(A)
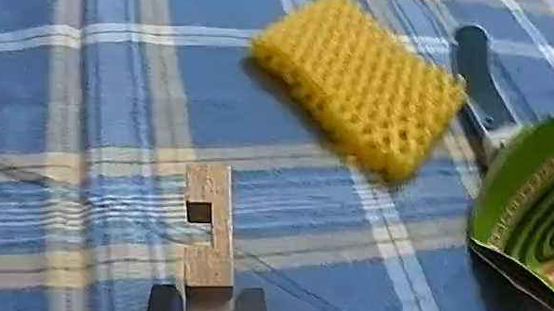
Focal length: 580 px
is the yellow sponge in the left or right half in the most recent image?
right
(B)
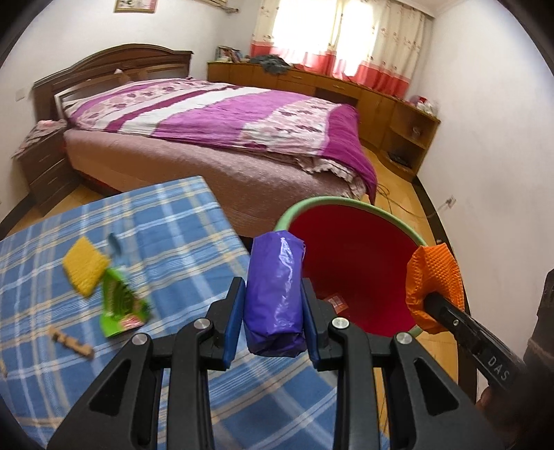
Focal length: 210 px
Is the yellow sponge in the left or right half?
left
